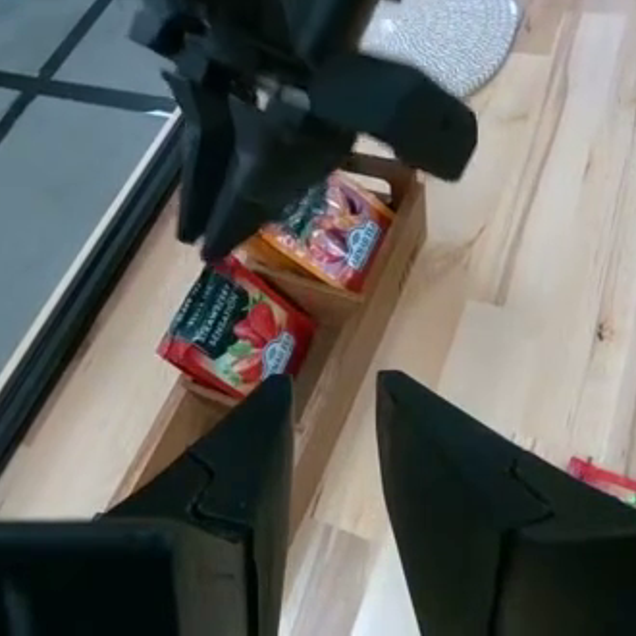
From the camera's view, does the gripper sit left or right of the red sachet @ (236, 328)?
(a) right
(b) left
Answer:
(a) right
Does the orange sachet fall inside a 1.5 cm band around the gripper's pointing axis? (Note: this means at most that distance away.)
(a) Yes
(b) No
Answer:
(b) No
